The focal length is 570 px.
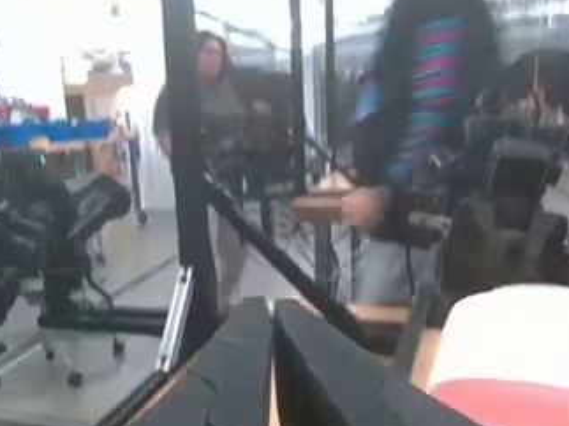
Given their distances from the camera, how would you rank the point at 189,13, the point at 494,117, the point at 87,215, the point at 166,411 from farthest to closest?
the point at 87,215 → the point at 189,13 → the point at 494,117 → the point at 166,411

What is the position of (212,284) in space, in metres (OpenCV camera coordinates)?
(-0.104, 0.101, 0.801)

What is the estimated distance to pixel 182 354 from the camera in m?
0.759

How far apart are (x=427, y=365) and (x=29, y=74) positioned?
5.355 meters

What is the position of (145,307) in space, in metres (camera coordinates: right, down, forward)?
(-0.226, 0.153, 0.901)

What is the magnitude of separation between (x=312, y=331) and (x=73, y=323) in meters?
0.859

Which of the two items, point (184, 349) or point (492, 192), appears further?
point (184, 349)

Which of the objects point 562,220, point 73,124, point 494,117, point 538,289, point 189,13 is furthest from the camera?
point 73,124

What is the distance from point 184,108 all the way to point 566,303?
0.565 meters

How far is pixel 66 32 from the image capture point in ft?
16.981

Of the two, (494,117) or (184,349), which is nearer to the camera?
(494,117)

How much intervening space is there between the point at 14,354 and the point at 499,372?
9.640 feet

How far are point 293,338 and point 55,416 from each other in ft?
7.929

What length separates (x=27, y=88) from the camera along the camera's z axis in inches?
194.60

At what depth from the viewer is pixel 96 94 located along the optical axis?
534.9 cm

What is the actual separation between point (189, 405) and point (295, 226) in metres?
2.182

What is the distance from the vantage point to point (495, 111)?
0.629 m

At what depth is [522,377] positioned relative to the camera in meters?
0.260

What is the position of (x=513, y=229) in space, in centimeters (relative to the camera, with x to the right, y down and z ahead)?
(20.8, 1.6, 55.5)

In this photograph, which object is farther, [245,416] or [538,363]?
[538,363]

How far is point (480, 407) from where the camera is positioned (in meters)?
0.266

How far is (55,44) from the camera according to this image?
5124 mm

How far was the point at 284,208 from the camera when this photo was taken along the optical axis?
2246 millimetres
